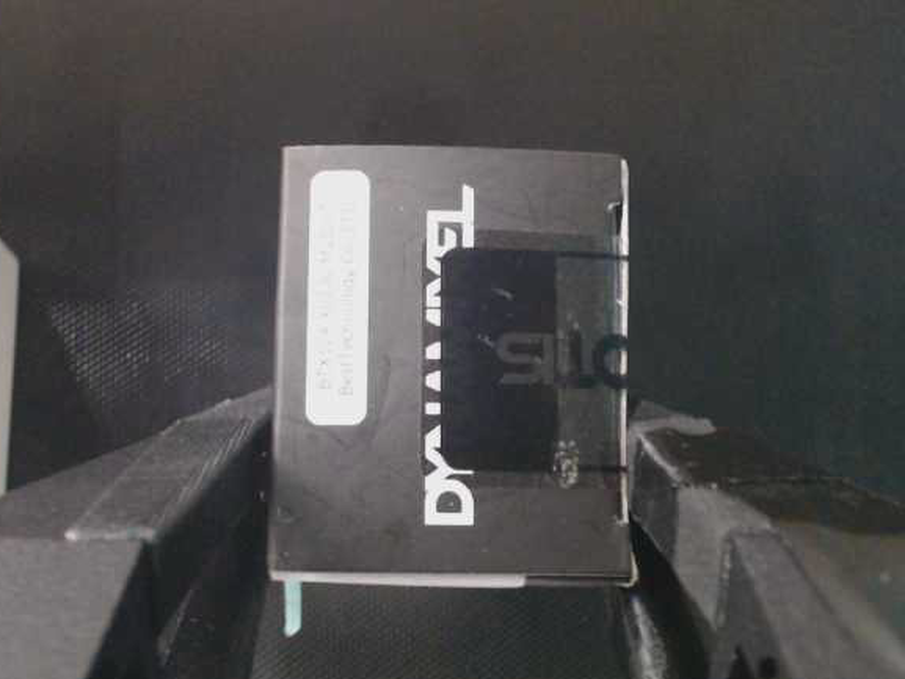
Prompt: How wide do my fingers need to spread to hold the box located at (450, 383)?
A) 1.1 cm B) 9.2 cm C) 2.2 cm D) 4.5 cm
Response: D

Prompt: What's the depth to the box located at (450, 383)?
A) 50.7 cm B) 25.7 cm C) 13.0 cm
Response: C

